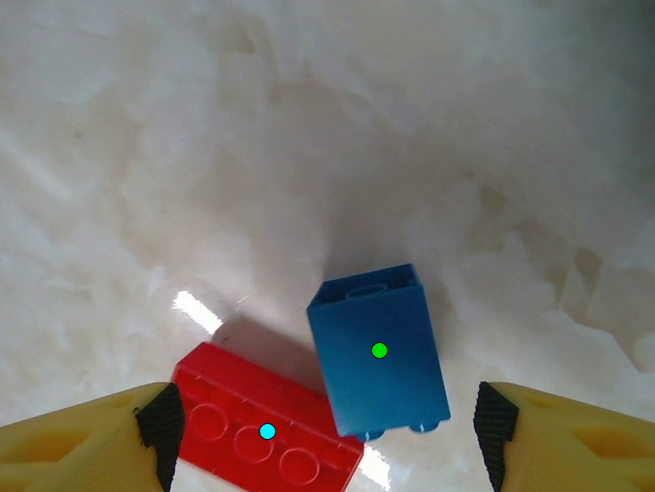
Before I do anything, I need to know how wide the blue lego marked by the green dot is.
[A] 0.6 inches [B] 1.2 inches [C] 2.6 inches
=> [B] 1.2 inches
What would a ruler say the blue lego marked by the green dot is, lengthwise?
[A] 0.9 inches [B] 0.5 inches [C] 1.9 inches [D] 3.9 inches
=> [C] 1.9 inches
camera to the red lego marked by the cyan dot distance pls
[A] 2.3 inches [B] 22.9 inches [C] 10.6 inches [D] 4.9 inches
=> [D] 4.9 inches
